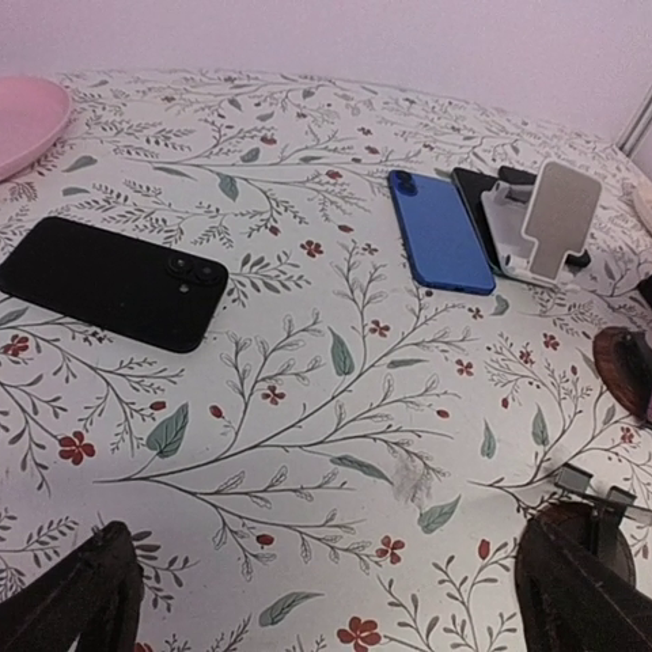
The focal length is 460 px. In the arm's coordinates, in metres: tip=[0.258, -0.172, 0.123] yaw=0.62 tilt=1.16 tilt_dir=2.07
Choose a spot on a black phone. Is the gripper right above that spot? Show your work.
Black phone: pixel (109, 281)
Spot straight below the gripper: (263, 599)
Offset right in the picture ≈ -0.110 m
Offset up in the picture ≈ 0.166 m
Picture right, in the arm's axes = (cos(yaw), sin(yaw)) = (cos(0.62), sin(0.62)) = (0.814, 0.581)
Picture up, in the arm's axes = (-sin(yaw), cos(yaw)) = (-0.581, 0.814)
Move = offset right · picture right + offset up · picture up = -0.110 · (0.814, 0.581) + 0.166 · (-0.581, 0.814) = (-0.186, 0.071) m
New position = tip + move = (0.258, -0.172) + (-0.186, 0.071) = (0.072, -0.101) m
Length of the move = √((-0.186)² + 0.071²) = 0.199 m
Lined up (within 0.02 m)? 0.199 ≥ 0.02, so no
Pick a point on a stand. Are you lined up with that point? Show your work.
Stand: pixel (618, 374)
Spot straight below the gripper: (263, 599)
Offset right in the picture ≈ 0.265 m
Offset up in the picture ≈ 0.151 m
Picture right, in the arm's axes = (cos(yaw), sin(yaw)) = (cos(0.62), sin(0.62)) = (0.814, 0.581)
Picture up, in the arm's axes = (-sin(yaw), cos(yaw)) = (-0.581, 0.814)
Move = offset right · picture right + offset up · picture up = 0.265 · (0.814, 0.581) + 0.151 · (-0.581, 0.814) = (0.128, 0.277) m
New position = tip + move = (0.258, -0.172) + (0.128, 0.277) = (0.386, 0.105) m
Length of the move = √(0.128² + 0.277²) = 0.305 m
Lined up (within 0.02 m)? 0.305 ≥ 0.02, so no
